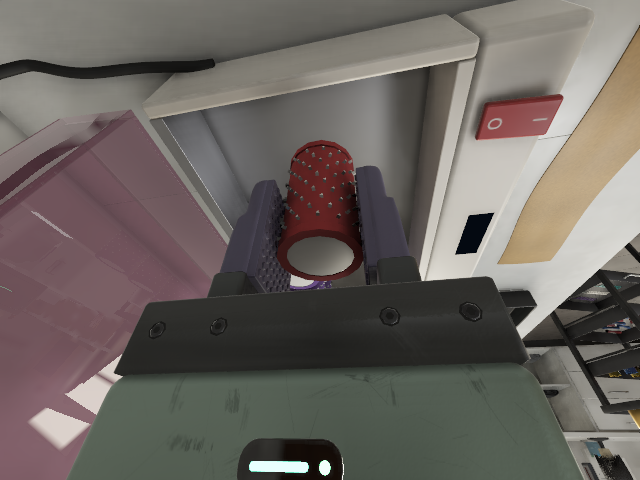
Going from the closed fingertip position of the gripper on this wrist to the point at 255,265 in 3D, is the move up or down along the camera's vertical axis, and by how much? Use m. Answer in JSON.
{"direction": "down", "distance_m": 0.026}

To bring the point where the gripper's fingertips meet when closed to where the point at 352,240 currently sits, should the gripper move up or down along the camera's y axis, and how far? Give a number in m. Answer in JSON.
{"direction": "down", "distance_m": 0.018}

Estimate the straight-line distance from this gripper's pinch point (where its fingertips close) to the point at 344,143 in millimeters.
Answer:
85

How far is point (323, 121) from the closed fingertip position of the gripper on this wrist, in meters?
0.083

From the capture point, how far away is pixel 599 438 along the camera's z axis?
2278 millimetres

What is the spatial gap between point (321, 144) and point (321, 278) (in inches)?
2.63

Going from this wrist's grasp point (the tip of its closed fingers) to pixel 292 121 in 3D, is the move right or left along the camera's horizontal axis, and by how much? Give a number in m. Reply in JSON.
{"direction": "left", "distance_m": 0.020}

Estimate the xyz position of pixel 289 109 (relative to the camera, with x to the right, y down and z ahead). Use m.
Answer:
(-0.021, -0.088, 0.176)

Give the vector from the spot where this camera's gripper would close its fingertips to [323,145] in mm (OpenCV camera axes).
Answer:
(1, -30, 2)

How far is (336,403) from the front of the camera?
51 mm

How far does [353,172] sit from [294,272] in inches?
2.32

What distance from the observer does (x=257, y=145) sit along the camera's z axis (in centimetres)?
19.6

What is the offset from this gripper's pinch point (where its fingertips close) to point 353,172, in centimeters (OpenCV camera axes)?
(1.6, -1.7, 0.3)

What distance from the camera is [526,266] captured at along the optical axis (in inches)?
13.11

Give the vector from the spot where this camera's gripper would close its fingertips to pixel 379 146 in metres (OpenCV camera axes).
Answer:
(0.044, -0.052, 0.065)

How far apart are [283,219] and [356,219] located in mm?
32

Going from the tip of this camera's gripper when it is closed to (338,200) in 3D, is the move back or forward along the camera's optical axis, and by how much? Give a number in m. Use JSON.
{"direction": "back", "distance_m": 0.023}

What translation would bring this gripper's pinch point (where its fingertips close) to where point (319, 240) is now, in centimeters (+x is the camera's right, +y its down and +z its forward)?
(-0.1, 1.8, -3.0)

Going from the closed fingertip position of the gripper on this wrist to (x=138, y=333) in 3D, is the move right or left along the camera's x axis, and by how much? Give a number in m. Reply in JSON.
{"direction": "left", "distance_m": 0.050}

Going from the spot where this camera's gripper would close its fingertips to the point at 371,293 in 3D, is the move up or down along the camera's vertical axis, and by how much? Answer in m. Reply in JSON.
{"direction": "down", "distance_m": 0.031}
